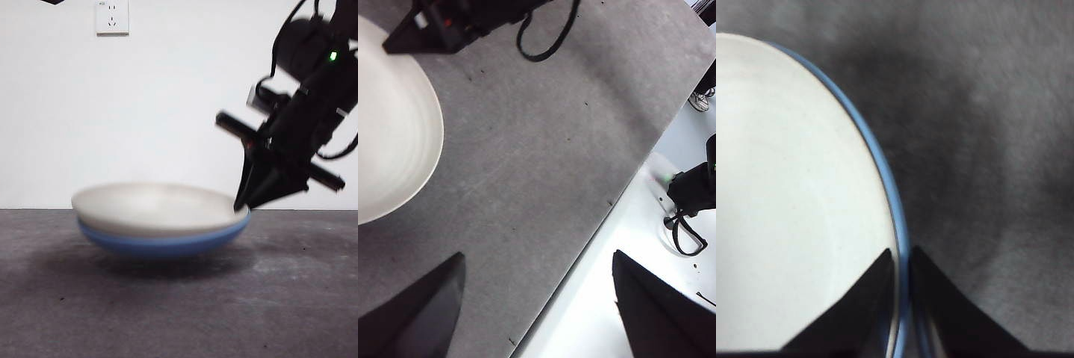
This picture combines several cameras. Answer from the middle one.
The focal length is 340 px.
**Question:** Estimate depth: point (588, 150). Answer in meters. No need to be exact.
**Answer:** 0.49

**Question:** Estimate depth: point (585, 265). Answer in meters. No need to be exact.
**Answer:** 0.41

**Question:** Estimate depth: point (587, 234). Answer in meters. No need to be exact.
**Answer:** 0.43

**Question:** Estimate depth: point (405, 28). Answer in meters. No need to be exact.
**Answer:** 0.30

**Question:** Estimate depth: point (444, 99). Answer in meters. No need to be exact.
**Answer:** 0.41

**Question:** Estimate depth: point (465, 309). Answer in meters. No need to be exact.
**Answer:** 0.33

